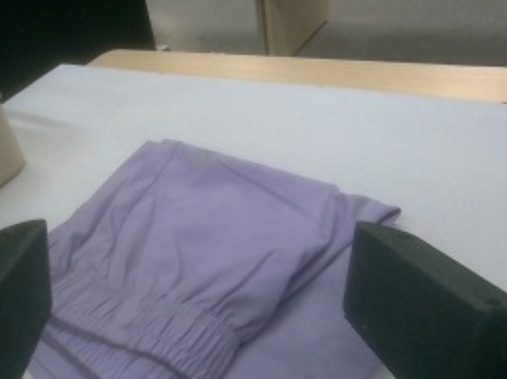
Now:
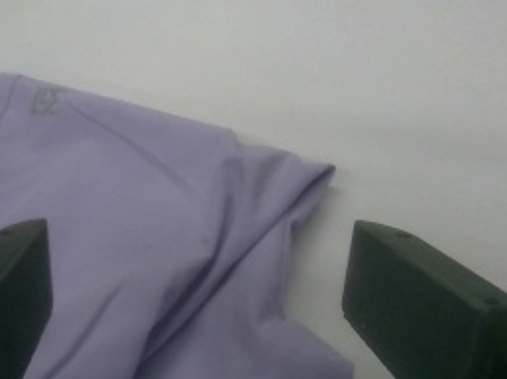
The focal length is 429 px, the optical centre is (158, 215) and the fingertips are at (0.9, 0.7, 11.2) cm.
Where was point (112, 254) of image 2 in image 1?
[254, 245]
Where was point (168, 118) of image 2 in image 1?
[291, 174]
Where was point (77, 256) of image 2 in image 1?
[227, 245]
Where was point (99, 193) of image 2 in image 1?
[240, 212]
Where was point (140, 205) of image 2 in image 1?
[272, 220]
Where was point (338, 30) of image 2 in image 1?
[401, 139]
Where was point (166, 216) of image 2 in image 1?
[291, 226]
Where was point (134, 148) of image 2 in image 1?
[266, 189]
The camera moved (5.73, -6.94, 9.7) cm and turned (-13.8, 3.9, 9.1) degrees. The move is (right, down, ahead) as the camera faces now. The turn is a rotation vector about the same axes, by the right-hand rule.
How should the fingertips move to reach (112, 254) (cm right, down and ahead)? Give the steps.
Match in image 1: (254, 245)
Lens distortion: small
Without the rotation = (254, 245) rotated by (13.8, -3.9, -9.1) degrees = (220, 128)
Disparity in y = 128 - 254 = -126 px
Pixels from centre = 128 - 215 = -87 px
Depth = (focal length × move down - pixels from centre × move ahead) / disparity = (429 × (-6.94) - (-87) × 9.7) / (-126) = (-2977.26 - (-843.9)) / (-126) = -2133.36 / (-126) = 16.9 cm
Right of the camera = (x - centre x) × depth / focal length = (112 - 158) × 16.9 / 429 = -1.8 cm
Down from the camera = (y - centre y) × depth / focal length = (254 - 215) × 16.9 / 429 = 1.5 cm
From the fingertips = (right, down, depth) - fingertips = (-1.8, 1.5, 16.9) - (0.9, 0.7, 11.2) = (-2.7, 0.8, 5.7) cm
Would the fingertips close on that exact spot? no
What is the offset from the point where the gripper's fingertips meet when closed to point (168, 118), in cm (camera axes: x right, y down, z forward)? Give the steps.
Match in image 1: (291, 174)
Lens distortion: small
Without the rotation = (291, 174) rotated by (13.8, -3.9, -9.1) degrees = (250, 48)
Disparity in x = 250 - 168 = 82 px
Pixels from centre = 250 - 158 = 92 px
Depth = (focal length × move right - pixels from centre × move ahead) / disparity = (429 × 5.73 - 92 × 9.7) / 82 = (2458.17 - 892.4) / 82 = 1565.77 / 82 = 19.1 cm
Right of the camera = (x - centre x) × depth / focal length = (168 - 158) × 19.1 / 429 = 0.4 cm
Down from the camera = (y - centre y) × depth / focal length = (118 - 215) × 19.1 / 429 = -4.3 cm
From the fingertips = (right, down, depth) - fingertips = (0.4, -4.3, 19.1) - (0.9, 0.7, 11.2) = (-0.5, -5.0, 7.9) cm
Would the fingertips close on that exact spot? no
